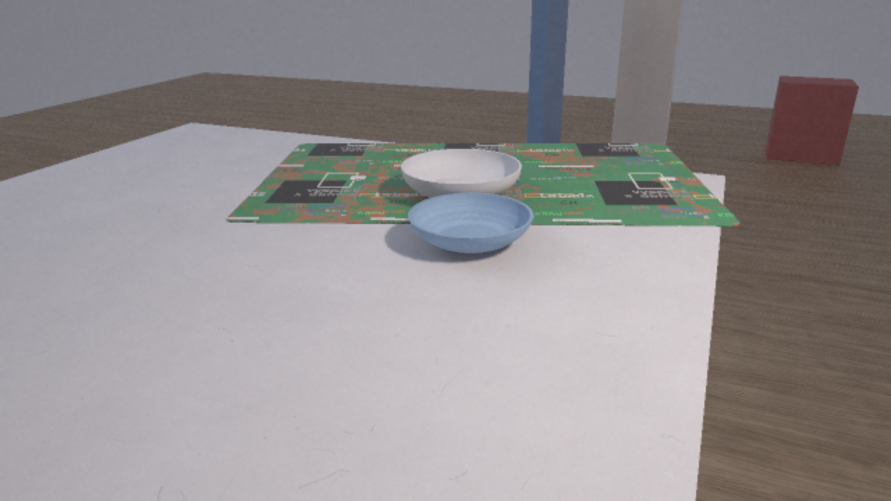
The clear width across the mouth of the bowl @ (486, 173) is 117 mm.
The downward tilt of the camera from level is 24 deg.
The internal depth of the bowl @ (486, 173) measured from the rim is 25 mm.
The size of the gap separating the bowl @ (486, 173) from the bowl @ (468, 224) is 9 mm.
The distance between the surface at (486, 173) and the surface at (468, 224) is 132 mm.
